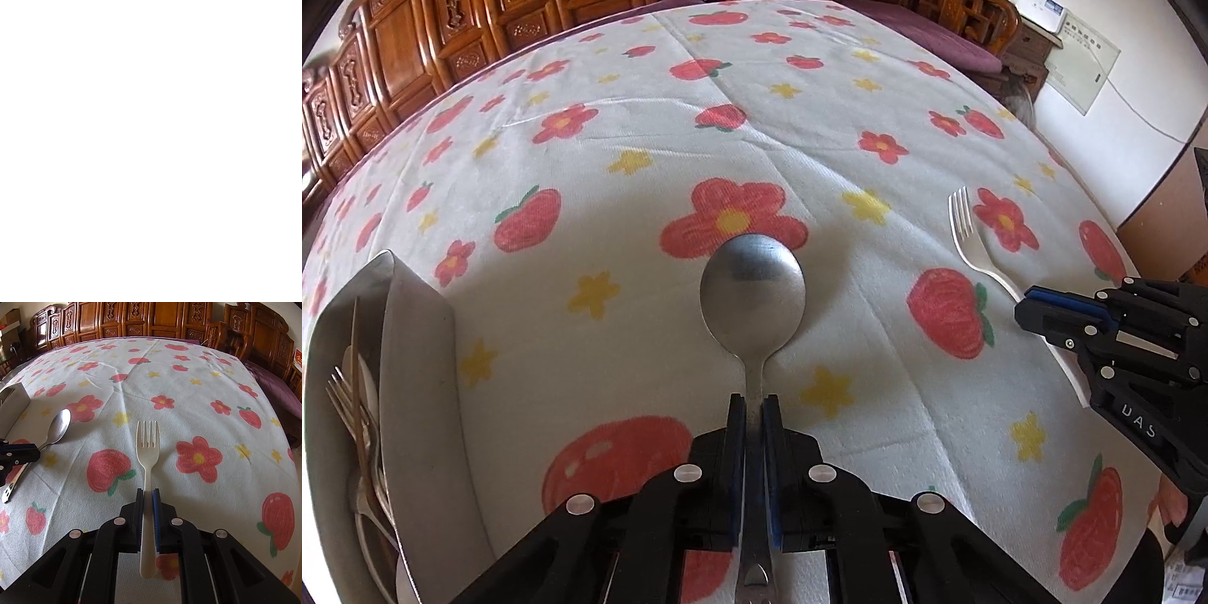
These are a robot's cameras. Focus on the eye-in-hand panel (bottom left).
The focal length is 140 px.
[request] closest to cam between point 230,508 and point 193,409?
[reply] Point 230,508.
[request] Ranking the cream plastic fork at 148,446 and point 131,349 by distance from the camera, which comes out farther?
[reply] Point 131,349.
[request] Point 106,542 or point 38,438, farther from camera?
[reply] Point 38,438.
